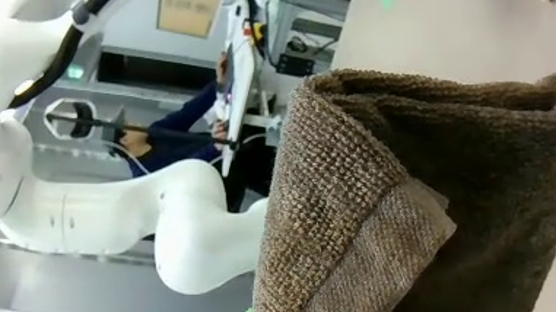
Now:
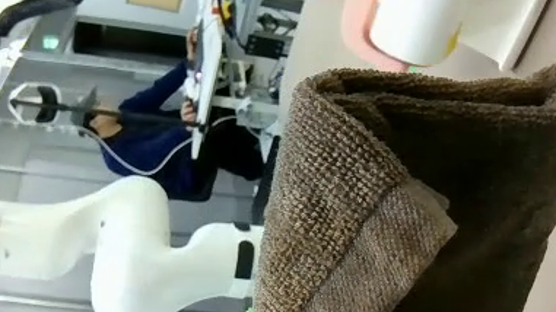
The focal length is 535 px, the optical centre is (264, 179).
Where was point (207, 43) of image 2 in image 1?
[238, 64]
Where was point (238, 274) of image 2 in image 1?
hidden
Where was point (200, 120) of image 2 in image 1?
[231, 137]
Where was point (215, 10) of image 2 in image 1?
[246, 32]
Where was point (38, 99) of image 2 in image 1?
[73, 115]
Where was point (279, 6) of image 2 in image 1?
[307, 30]
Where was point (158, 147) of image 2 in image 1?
hidden
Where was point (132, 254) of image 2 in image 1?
[194, 219]
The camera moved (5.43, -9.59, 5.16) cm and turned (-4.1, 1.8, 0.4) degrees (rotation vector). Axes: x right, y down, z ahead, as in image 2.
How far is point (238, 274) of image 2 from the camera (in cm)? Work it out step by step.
Match in image 1: hidden, so can't triangulate
Estimated depth: about 75.0 cm
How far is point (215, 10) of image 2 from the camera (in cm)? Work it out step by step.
Match in image 1: (246, 32)
Lens distortion: too large to triangulate
Estimated depth: about 222.9 cm
